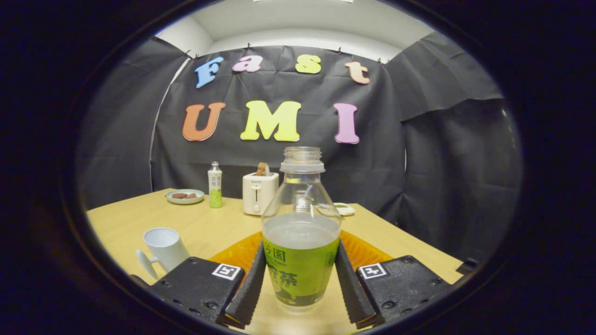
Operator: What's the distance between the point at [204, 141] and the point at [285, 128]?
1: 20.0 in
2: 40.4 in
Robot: 1
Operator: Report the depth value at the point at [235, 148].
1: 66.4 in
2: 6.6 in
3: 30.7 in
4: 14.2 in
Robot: 3
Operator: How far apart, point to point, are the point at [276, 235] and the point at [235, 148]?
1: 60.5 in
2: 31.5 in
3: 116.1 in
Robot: 2
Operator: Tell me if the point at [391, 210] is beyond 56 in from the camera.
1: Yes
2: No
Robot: 2
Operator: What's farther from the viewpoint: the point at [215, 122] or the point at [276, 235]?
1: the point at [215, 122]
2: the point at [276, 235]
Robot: 1
